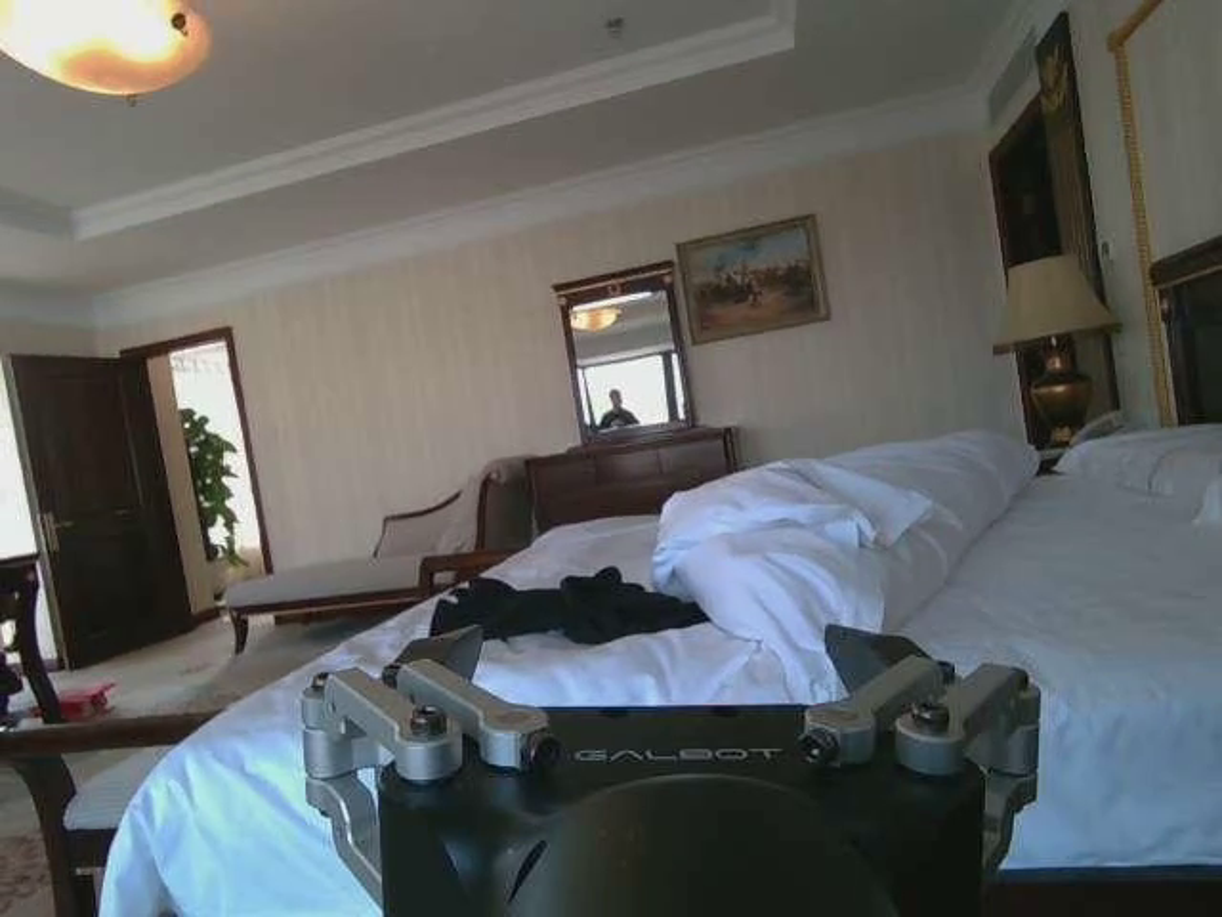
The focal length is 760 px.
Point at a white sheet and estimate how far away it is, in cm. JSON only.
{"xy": [1110, 612], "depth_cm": 99.0}
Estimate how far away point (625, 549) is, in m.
1.903
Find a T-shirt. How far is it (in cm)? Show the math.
Pixel: (569, 608)
Edges: (433, 618), (684, 600)
Apparent span = √((684 - 433)² + (618 - 600)²) = 252 px
Real span ≈ 41.6 cm
Depth = focal length × real span / apparent span = 760 × 41.6 / 252 = 125.5 cm
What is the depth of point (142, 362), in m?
5.281
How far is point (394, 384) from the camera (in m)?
4.857
